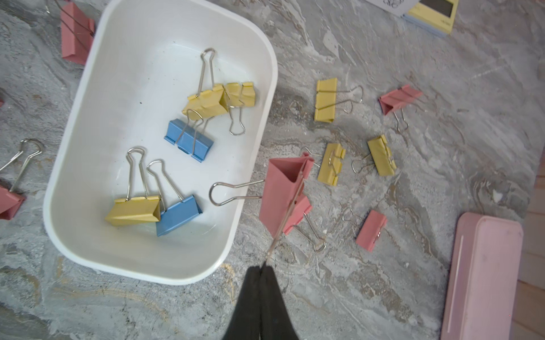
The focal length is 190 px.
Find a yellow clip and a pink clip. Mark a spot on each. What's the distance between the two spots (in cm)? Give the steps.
Yellow clip: at (332, 165), depth ≈ 24.9 cm
Pink clip: at (375, 221), depth ≈ 26.5 cm
Gap across the image ≈ 9.8 cm
Depth gap = 26.5 − 24.9 = 1.6 cm
Total distance = √(gap across the image² + depth gap²) = √(9.8² + 1.6²) = 9.9 cm
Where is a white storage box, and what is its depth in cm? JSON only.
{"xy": [142, 67], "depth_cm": 22.3}
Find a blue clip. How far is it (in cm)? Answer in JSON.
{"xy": [184, 210], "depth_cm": 22.6}
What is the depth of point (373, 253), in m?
0.281
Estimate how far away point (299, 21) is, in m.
0.261
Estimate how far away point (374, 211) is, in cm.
27.1
